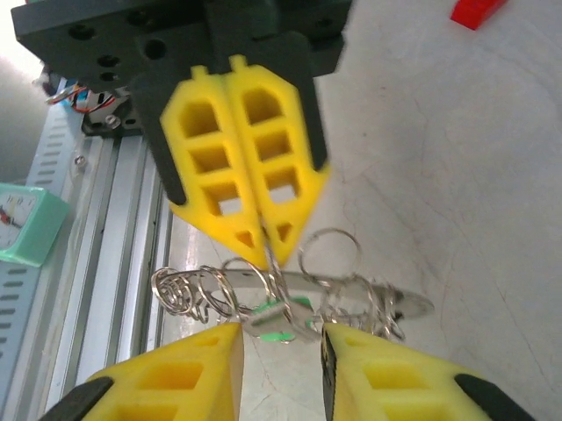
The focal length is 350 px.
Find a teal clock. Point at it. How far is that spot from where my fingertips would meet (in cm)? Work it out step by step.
Where the fingertips would meet: pixel (282, 341), depth ≈ 9.3 cm
Teal clock: pixel (32, 214), depth ≈ 27.5 cm
Forward = object depth − fingertip depth = 27.5 − 9.3 = 18.2 cm
Right of the fingertips ≈ -19.9 cm
Down from the fingertips ≈ -3.3 cm
Distance = √(forward² + right² + down²) = √(18.2² + (-19.9)² + (-3.3)²) = 27.2 cm
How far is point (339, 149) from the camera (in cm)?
31.5
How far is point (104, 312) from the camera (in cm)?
27.1
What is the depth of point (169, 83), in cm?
9.7
